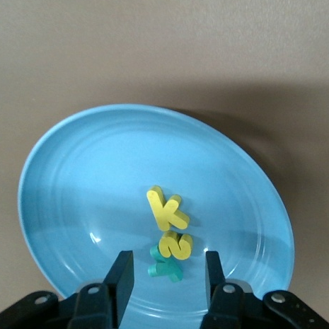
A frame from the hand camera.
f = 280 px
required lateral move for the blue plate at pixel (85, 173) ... Left.
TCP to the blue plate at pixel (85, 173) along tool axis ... 4.1 centimeters.
